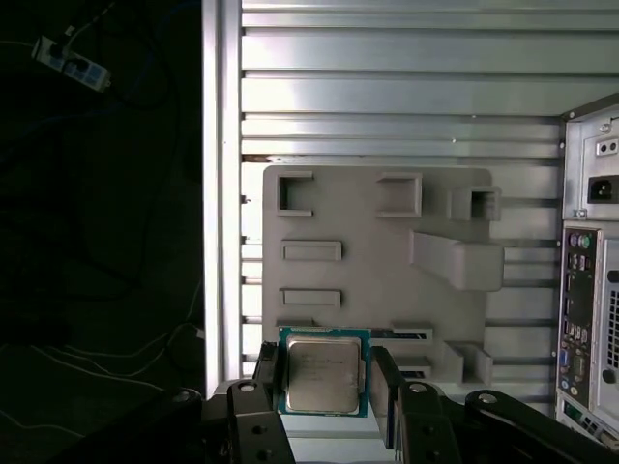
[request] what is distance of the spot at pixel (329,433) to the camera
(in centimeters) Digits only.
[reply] 39.0
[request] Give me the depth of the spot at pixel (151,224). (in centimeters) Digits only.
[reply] 120.1
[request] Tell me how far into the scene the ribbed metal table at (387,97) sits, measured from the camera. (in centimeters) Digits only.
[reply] 36.3
